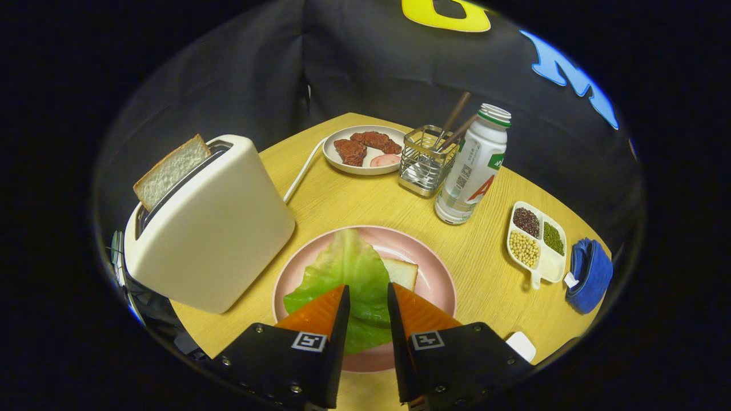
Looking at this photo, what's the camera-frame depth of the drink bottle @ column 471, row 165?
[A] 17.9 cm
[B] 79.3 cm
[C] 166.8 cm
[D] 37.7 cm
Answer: A
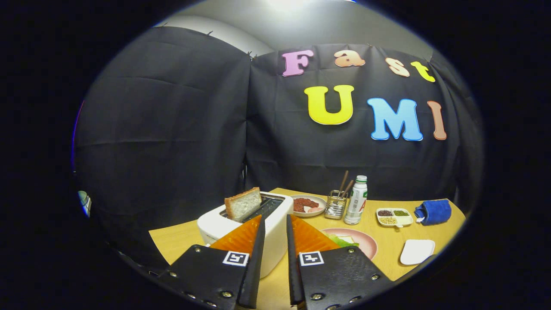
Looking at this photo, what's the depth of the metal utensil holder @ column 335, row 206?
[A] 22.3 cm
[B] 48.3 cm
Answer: B
